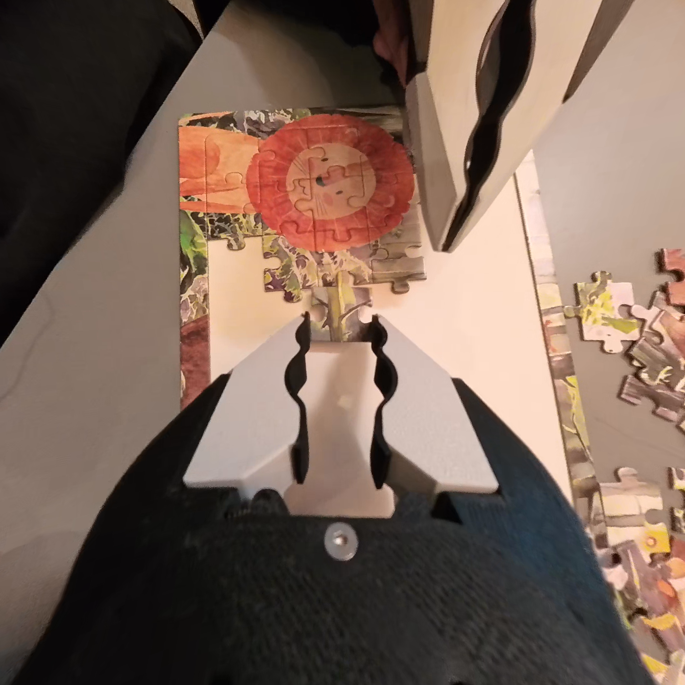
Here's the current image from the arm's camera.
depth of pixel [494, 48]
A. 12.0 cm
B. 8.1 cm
A
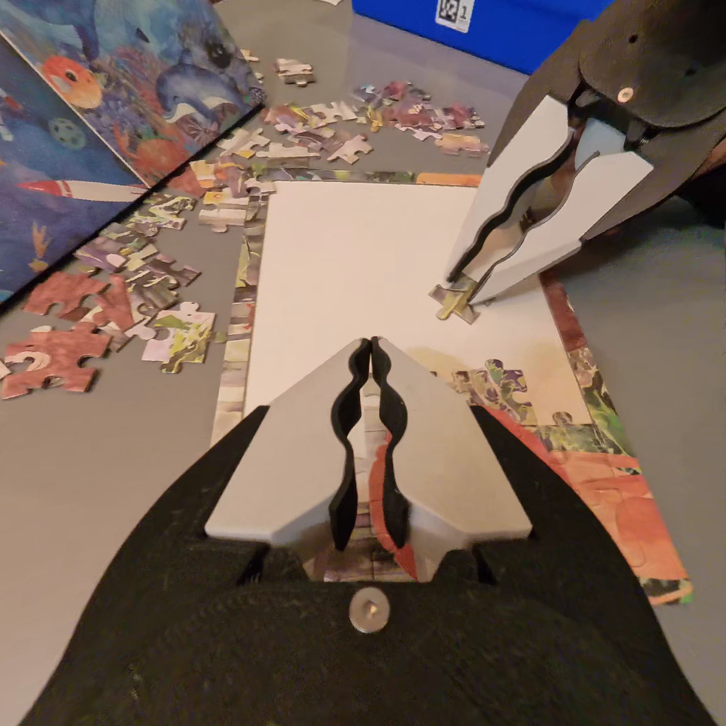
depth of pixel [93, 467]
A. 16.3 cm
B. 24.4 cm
A
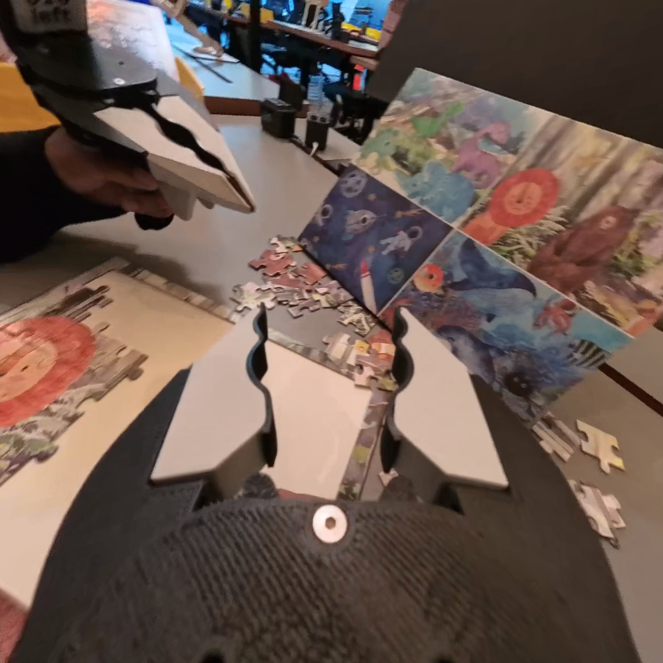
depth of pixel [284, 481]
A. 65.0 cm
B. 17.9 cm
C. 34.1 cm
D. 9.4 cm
B
